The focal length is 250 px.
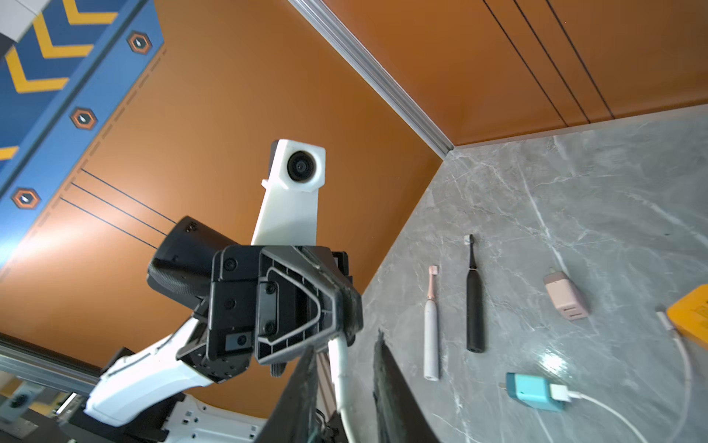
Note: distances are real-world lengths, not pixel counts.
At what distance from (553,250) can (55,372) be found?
3.411 ft

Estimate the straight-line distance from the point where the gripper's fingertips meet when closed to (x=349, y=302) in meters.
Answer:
0.020

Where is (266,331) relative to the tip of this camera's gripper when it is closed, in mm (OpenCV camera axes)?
(-48, 13, 52)

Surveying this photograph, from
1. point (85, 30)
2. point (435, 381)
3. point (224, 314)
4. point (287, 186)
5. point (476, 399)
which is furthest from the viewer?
point (85, 30)

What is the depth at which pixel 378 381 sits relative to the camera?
77mm

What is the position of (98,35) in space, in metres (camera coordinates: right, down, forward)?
(-0.529, -0.359, 0.527)

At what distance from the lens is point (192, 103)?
597mm

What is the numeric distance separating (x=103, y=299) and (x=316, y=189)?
0.718 m

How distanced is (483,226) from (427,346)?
0.261m

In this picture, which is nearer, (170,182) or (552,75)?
(552,75)

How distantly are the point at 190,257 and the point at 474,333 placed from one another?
0.421 meters

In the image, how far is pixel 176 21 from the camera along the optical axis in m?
0.566

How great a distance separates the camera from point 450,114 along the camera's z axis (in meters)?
0.704

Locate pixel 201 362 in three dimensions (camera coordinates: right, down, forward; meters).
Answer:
(-0.145, 0.136, 0.248)

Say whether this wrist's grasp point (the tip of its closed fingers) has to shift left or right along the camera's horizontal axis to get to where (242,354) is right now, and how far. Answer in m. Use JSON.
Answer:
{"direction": "left", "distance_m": 0.067}

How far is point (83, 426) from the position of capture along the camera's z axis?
0.978 feet

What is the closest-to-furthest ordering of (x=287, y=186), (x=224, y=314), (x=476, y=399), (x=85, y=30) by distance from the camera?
(x=224, y=314)
(x=287, y=186)
(x=476, y=399)
(x=85, y=30)

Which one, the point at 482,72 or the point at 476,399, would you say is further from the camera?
the point at 482,72

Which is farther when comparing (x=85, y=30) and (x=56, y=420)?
(x=85, y=30)

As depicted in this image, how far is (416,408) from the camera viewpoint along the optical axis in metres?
0.066

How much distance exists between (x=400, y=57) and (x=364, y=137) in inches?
8.29

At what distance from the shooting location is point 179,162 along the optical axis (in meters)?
0.605

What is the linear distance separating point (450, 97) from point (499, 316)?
0.503m

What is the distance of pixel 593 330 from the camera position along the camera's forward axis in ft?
1.019

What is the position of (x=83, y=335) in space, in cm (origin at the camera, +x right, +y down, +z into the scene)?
(-62.8, 26.5, 59.0)

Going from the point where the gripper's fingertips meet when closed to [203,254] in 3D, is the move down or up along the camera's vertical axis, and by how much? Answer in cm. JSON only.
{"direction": "up", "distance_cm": 2.0}

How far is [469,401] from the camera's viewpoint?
1.240 feet
